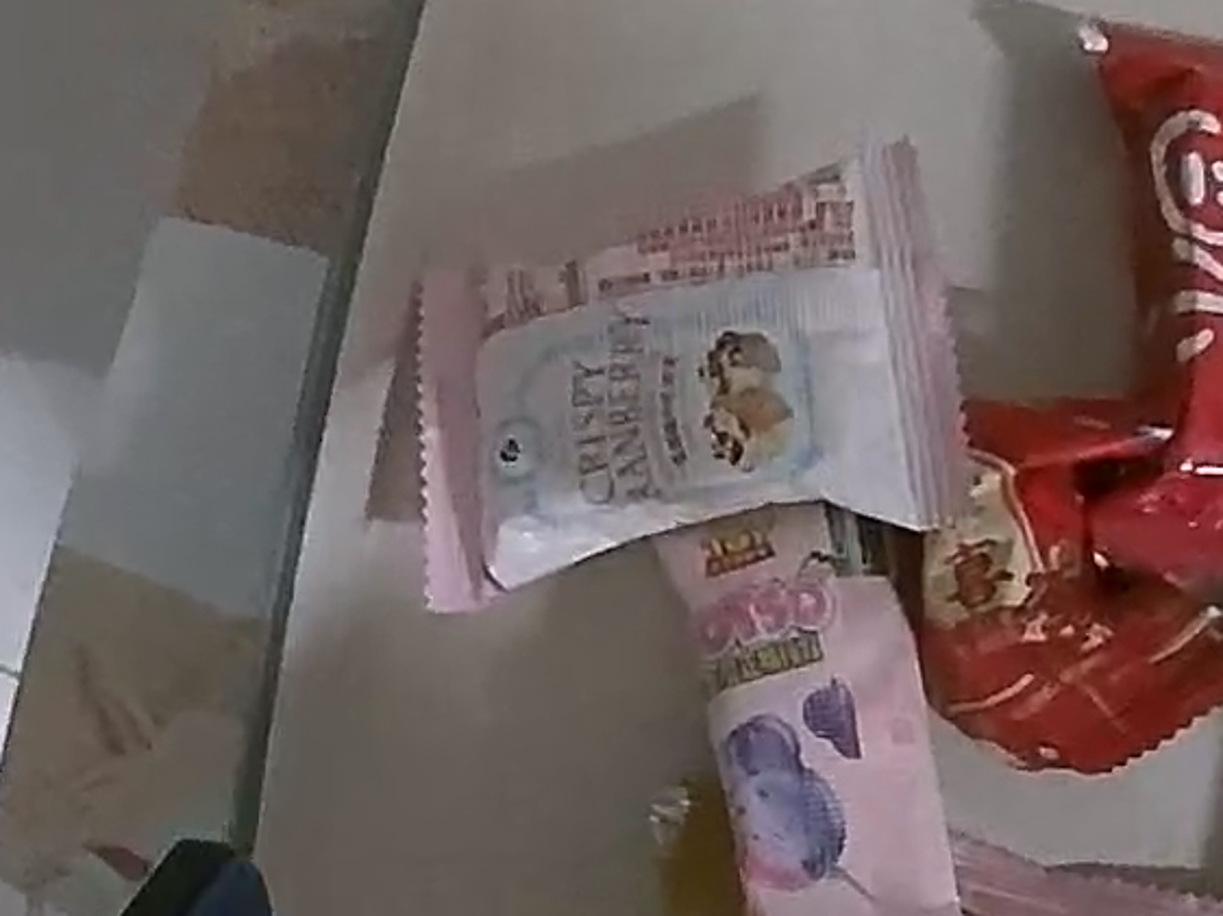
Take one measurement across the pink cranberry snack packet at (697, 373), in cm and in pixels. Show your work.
True size ≈ 7.8 cm
Edge pixels: (420, 422), (947, 329)
Apparent size = √((947 − 420)² + (422 − 329)²) = 535 px
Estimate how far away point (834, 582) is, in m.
0.18
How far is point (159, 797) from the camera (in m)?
0.20
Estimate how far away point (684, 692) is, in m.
0.20
